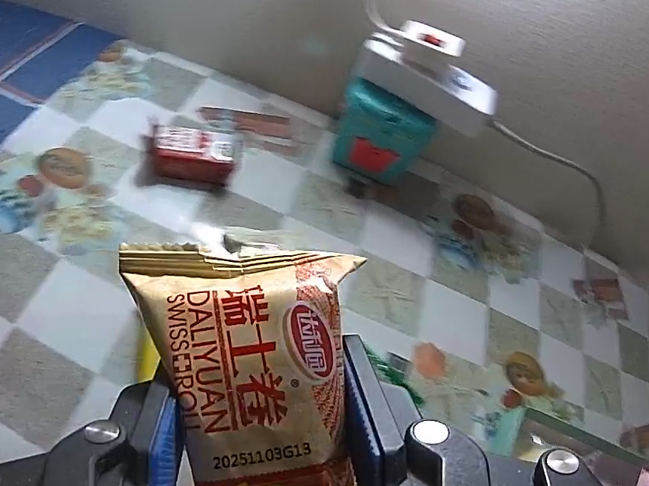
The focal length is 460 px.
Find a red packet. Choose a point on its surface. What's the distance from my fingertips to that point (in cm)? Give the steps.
Where the fingertips would meet: pixel (258, 350), depth: about 13.1 cm
Red packet: pixel (192, 157), depth: about 35.1 cm
Ahead = object depth - fingertip depth = 35.1 - 13.1 = 22.0 cm
Right of the fingertips: about -5.2 cm
Down from the fingertips: about -9.3 cm
Straight-line distance = sqrt(ahead^2 + right^2 + down^2) = sqrt(22.0^2 + (-5.2)^2 + (-9.3)^2) = 24.4 cm
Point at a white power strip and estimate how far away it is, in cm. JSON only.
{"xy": [433, 72], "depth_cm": 33.2}
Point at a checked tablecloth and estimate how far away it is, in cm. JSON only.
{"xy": [26, 286], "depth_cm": 28.0}
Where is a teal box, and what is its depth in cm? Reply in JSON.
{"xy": [381, 138], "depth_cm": 36.9}
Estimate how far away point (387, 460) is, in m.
0.07
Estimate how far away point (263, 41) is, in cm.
42.2
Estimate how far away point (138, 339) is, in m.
0.28
